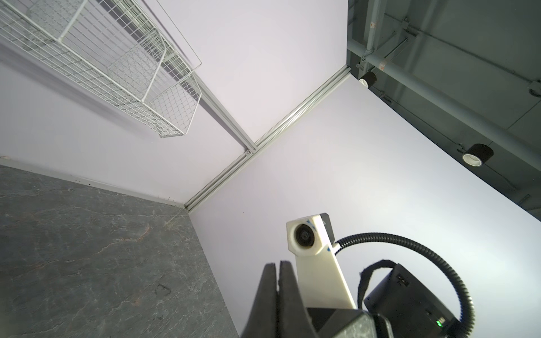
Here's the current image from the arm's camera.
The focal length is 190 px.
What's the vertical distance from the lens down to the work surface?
41.4 cm.
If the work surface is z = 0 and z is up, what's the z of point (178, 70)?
36.7 cm.
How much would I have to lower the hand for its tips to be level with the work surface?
38.0 cm.
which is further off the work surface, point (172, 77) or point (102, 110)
Point (172, 77).
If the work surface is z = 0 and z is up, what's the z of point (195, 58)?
41.6 cm.
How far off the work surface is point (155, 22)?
39.6 cm.
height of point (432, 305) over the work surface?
45.0 cm.
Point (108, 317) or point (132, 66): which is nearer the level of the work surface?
Point (108, 317).
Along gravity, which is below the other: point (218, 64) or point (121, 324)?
Point (121, 324).
